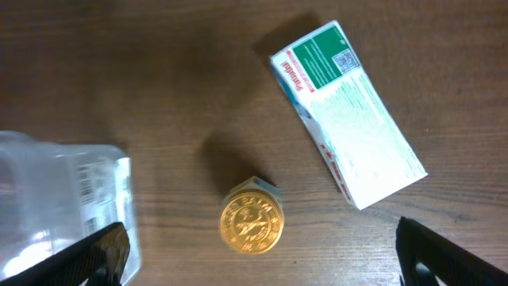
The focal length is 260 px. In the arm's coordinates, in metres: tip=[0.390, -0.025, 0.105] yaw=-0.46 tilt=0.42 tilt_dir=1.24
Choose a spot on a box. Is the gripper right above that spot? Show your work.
Box: at (375, 165)
Going straight down, the gripper lands at: (257, 199)
Offset right in the image ≈ 0.077 m
Offset up in the image ≈ 0.020 m
Image right, in the arm's axes = (cos(yaw), sin(yaw)) = (cos(-0.46), sin(-0.46)) = (0.896, -0.444)
Image up, in the arm's axes = (-sin(yaw), cos(yaw)) = (0.444, 0.896)
Move = offset right · image right + offset up · image up = 0.077 · (0.896, -0.444) + 0.020 · (0.444, 0.896) = (0.078, -0.016) m
Goal = tip + move = (0.390, -0.025) + (0.078, -0.016) = (0.468, -0.041) m
Distance to move = √(0.078² + (-0.016)²) = 0.080 m
Lined up (within 0.02 m)? 0.080 ≥ 0.02, so no
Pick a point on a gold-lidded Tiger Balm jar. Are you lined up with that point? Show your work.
Gold-lidded Tiger Balm jar: at (252, 215)
Going straight down, the gripper lands at: (257, 199)
Offset right in the image ≈ -0.003 m
Offset up in the image ≈ -0.010 m
Image right, in the arm's axes = (cos(yaw), sin(yaw)) = (cos(-0.46), sin(-0.46)) = (0.896, -0.444)
Image up, in the arm's axes = (-sin(yaw), cos(yaw)) = (0.444, 0.896)
Move = offset right · image right + offset up · image up = -0.003 · (0.896, -0.444) + (-0.010) · (0.444, 0.896) = (-0.007, -0.008) m
Goal = tip + move = (0.390, -0.025) + (-0.007, -0.008) = (0.383, -0.033) m
Distance to move = √((-0.007)² + (-0.008)²) = 0.011 m
Lined up (within 0.02 m)? 0.011 < 0.02, so yes
